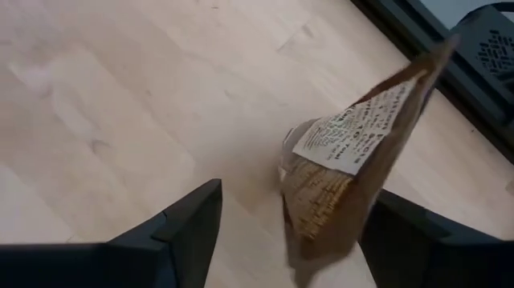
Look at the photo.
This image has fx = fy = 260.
Pointing the fingers straight at the brown packet near (353,176) calls for a shift of 0.6 in to the right and 0.9 in up.
Looking through the camera, the brown packet near (353,176) is about 2.8 in away.
